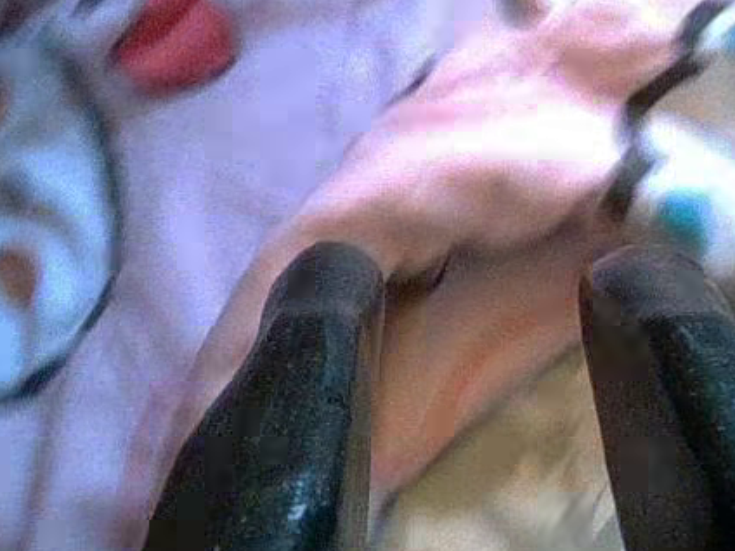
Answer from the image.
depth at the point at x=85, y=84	352 millimeters
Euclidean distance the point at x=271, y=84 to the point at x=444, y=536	234 millimeters
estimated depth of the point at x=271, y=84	362 millimeters
